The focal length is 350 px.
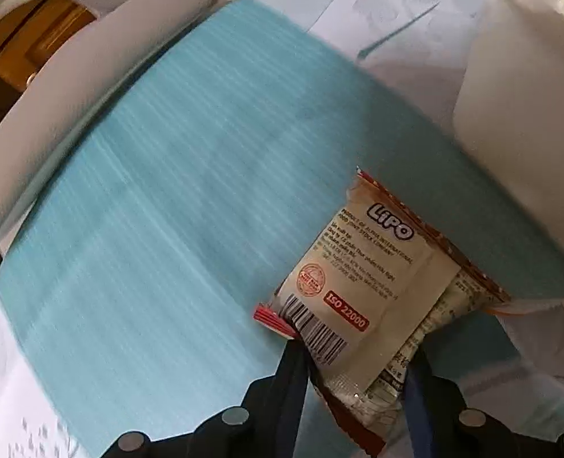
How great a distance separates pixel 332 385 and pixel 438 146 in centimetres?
10.4

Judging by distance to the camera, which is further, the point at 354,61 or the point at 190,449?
the point at 354,61

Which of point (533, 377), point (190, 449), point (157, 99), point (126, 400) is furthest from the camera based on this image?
point (157, 99)

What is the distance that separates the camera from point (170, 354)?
136 mm

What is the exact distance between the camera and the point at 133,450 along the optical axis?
64 millimetres

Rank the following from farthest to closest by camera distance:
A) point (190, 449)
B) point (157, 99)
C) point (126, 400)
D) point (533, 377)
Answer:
1. point (157, 99)
2. point (126, 400)
3. point (533, 377)
4. point (190, 449)

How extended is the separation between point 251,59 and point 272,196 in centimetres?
7.5

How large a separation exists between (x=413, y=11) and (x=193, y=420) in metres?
0.226

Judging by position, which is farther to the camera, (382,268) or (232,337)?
(232,337)

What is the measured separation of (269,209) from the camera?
14.2 cm

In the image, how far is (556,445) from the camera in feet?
0.164

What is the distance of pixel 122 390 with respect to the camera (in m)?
0.137

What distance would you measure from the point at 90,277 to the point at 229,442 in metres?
0.120

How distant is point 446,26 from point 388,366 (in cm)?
16.9

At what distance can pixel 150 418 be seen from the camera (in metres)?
0.132

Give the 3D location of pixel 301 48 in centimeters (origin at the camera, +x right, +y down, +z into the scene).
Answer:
(0.6, -9.0, 15.9)

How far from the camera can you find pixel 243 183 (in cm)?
14.6

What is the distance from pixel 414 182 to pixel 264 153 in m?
0.064

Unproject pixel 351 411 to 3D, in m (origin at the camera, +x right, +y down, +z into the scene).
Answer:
(0.022, 0.061, 0.105)

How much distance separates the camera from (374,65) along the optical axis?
0.150 m

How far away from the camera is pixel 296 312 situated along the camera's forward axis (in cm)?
11.8

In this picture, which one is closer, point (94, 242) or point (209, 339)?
point (209, 339)

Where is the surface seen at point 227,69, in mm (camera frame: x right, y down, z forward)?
(-30, -80, 163)
